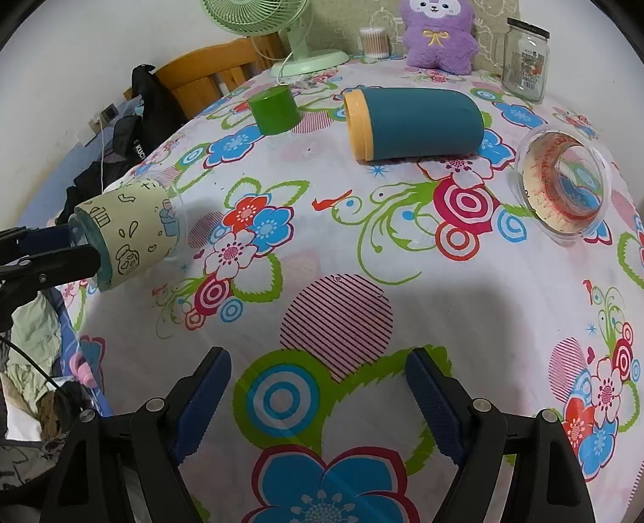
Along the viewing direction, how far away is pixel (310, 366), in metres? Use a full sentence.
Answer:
The camera sees pixel (310, 366) at a depth of 0.125 metres.
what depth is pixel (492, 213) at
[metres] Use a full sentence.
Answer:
In this image, the depth of pixel (492, 213) is roughly 0.155 metres.
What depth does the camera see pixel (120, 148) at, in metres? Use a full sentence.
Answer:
In camera coordinates, pixel (120, 148) has a depth of 0.744 metres.
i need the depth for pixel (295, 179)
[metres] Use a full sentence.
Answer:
The picture puts pixel (295, 179) at a depth of 0.212 metres.
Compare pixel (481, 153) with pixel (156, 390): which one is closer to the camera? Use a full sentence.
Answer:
Looking at pixel (481, 153) and pixel (156, 390), the camera sits closer to pixel (156, 390).
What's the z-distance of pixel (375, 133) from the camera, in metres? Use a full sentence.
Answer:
In this image, the depth of pixel (375, 133) is roughly 0.169 metres.
